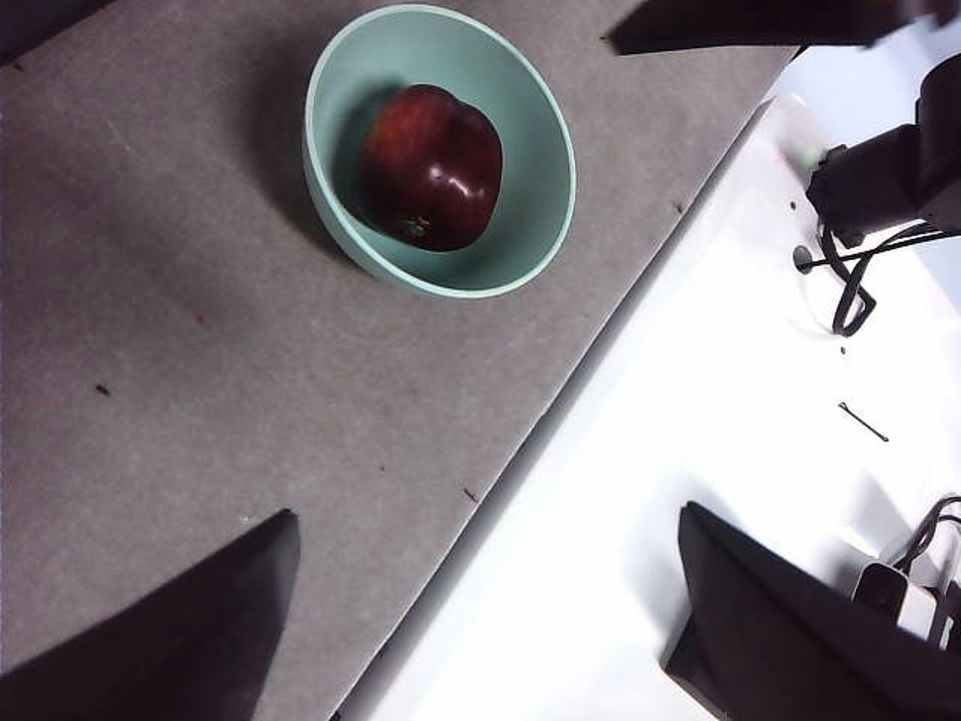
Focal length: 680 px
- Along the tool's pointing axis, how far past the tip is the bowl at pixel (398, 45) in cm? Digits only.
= 21.5
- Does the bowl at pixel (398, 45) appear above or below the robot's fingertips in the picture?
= above
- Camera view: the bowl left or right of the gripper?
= left
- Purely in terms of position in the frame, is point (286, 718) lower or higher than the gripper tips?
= lower
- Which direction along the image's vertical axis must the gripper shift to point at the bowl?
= up
